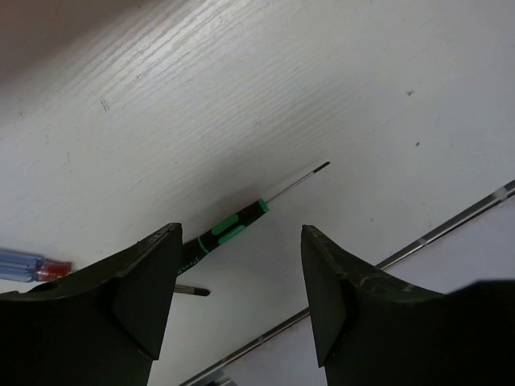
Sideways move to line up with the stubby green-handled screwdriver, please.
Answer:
The lateral offset of the stubby green-handled screwdriver from the gripper fingertips is 3.2 cm left.
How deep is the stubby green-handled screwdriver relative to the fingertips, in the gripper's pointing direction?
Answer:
In the gripper's forward direction, the gap from the tips to the stubby green-handled screwdriver measures 2.5 cm.
